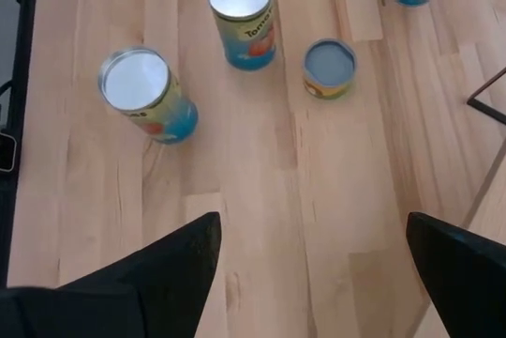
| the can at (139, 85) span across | 6.0 centimeters |
